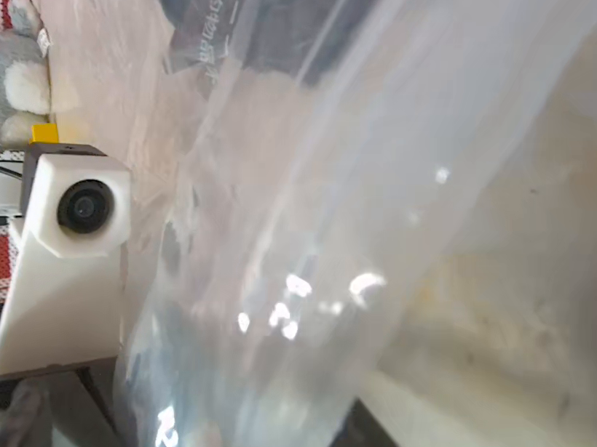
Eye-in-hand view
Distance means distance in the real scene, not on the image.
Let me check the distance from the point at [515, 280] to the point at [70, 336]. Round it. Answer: 14cm
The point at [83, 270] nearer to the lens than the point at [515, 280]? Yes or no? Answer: No
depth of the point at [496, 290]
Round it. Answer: 13cm
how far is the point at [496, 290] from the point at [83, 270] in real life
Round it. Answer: 12cm
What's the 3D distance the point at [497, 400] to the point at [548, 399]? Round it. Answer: 1cm
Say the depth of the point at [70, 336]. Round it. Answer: 17cm
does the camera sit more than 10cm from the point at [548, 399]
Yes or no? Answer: Yes
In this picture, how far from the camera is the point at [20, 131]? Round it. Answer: 53cm
